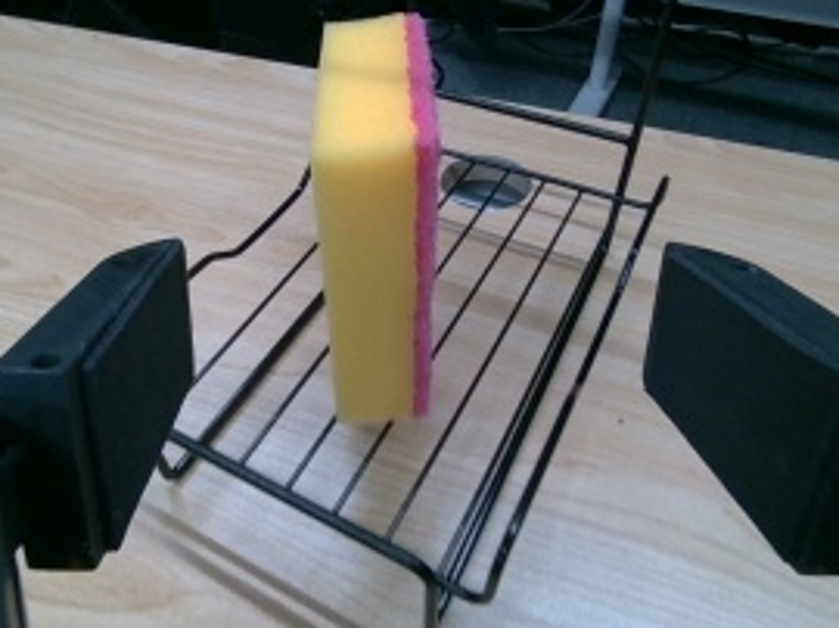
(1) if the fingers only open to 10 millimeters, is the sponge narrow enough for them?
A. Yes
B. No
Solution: B. No
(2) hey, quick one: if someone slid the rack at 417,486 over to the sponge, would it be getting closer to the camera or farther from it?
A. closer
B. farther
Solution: A. closer
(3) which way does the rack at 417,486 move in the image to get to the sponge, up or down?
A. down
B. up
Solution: B. up
